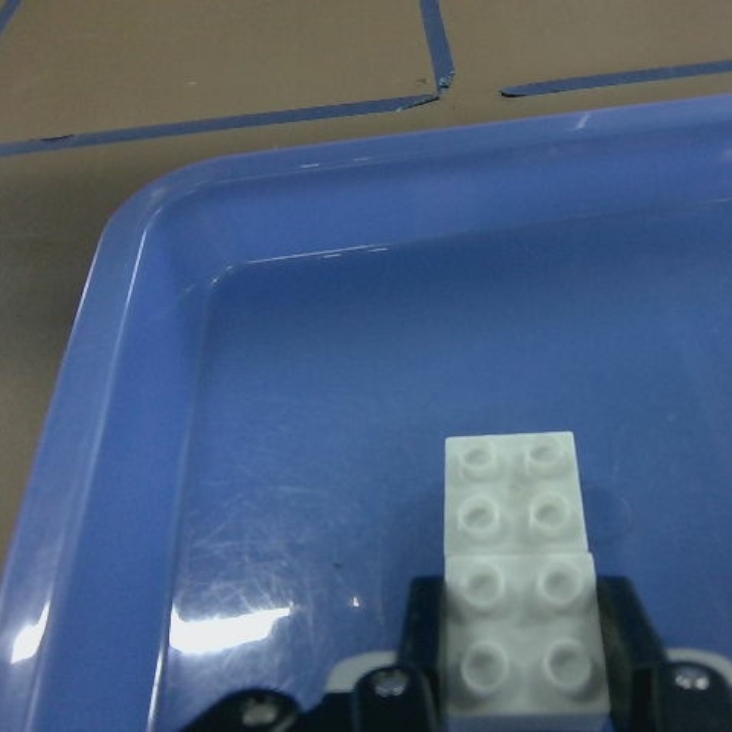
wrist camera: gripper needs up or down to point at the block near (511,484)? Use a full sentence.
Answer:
In the wrist camera image, pointing straight at the block near (511,484) requires the gripper to move up.
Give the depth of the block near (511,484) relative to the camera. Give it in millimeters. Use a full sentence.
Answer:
The camera is separated from the block near (511,484) by 171 millimeters.
